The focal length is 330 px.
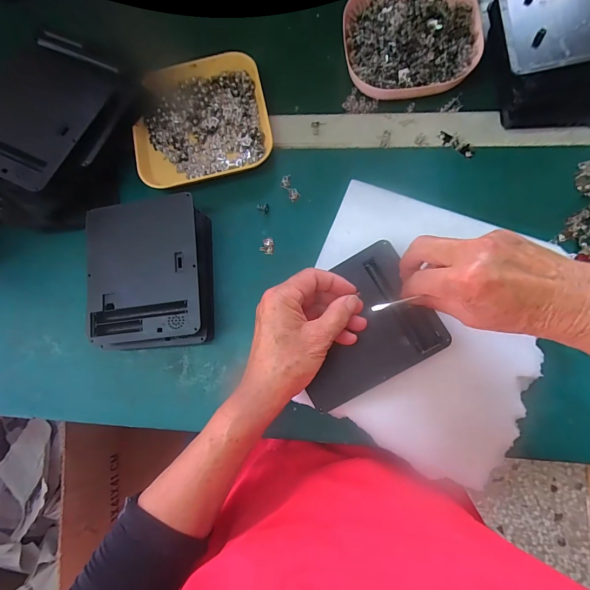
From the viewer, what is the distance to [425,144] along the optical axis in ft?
1.180

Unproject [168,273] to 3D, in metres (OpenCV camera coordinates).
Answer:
(-0.117, -0.019, 0.297)

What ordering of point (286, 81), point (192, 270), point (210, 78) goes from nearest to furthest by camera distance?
point (192, 270) < point (210, 78) < point (286, 81)

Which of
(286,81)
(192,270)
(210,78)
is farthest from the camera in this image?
(286,81)

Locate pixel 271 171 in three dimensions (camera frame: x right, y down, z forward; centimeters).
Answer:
(-2.7, -13.0, 35.8)

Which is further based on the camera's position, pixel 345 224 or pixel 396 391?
pixel 345 224

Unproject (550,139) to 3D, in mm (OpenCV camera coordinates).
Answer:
(253, -153, 356)

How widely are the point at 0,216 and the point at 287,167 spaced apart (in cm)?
31.2

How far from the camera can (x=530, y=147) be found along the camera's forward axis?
35.7cm

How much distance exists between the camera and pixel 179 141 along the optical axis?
1.202 feet

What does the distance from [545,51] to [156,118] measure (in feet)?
1.206

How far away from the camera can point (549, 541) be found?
90.7cm

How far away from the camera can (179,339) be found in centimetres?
30.8

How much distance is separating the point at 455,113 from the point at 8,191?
1.511 feet

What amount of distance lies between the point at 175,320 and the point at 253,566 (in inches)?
7.65

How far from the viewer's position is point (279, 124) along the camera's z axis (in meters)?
0.370

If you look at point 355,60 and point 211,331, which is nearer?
point 211,331

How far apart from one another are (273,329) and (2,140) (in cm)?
31.2

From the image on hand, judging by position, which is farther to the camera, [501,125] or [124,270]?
[501,125]

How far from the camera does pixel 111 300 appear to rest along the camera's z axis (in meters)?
0.302

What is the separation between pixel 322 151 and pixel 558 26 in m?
0.205

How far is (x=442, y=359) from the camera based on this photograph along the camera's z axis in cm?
30.6

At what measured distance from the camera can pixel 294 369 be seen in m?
0.234
